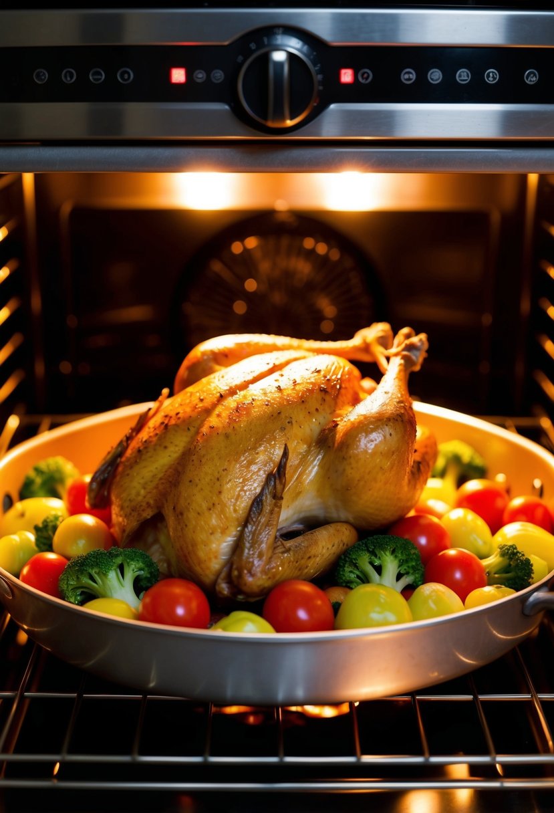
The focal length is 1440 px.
Please compute the straight-line distance between the green tomato at pixel column 372, row 607 and the red tomato at pixel column 176, row 604. Round it. Spell it out. -> Twelve centimetres.
how far away is the roasted whole chicken from the camera in this shot
Round it. Spell it out. -> Ninety-three centimetres.
I'd like the distance from the camera to the green tomato at pixel column 372, row 607. Round it. Spell it out. -> Eighty-eight centimetres.
Give me the range from the camera to the oven fan cover. Round it. Spell it out. -> One hundred fourteen centimetres.
